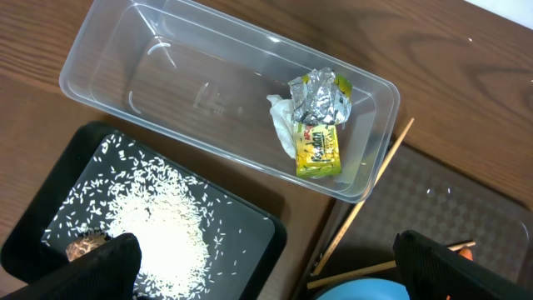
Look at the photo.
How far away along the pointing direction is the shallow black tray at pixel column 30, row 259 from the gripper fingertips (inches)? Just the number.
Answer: 6.0
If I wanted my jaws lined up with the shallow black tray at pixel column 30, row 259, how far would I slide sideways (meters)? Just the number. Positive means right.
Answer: -0.277
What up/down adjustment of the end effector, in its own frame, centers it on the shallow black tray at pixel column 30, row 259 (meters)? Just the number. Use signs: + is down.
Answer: 0.179
